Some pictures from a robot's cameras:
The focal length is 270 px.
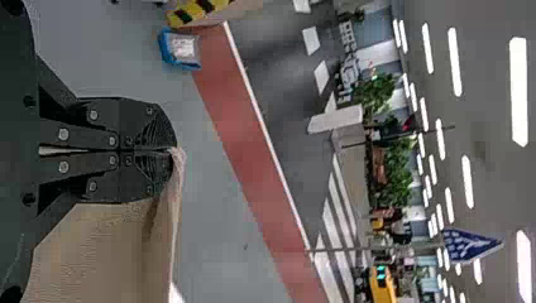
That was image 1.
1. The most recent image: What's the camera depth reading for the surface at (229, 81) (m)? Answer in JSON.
{"estimate_m": 2.58}
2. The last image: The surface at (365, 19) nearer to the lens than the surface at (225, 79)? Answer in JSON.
{"estimate": false}
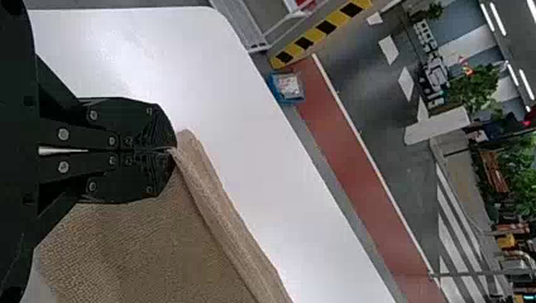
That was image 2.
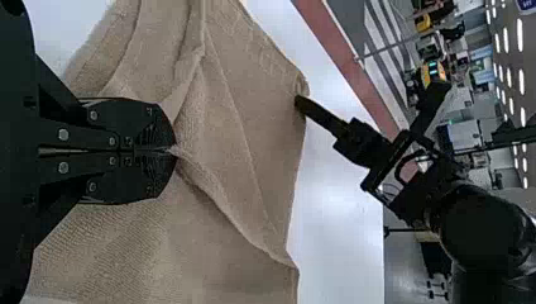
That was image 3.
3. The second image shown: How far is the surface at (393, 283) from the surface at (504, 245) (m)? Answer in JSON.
{"estimate_m": 6.98}
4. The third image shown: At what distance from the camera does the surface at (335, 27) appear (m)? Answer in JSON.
{"estimate_m": 3.20}
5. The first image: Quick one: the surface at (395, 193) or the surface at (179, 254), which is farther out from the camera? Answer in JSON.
{"estimate": "surface at (395, 193)"}
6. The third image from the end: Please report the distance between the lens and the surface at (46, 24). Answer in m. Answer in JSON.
{"estimate_m": 1.15}
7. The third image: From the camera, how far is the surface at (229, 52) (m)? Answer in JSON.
{"estimate_m": 0.38}
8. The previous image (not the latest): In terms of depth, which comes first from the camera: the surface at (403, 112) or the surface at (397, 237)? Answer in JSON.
{"estimate": "surface at (397, 237)"}
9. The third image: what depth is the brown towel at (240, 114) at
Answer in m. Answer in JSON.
{"estimate_m": 0.38}
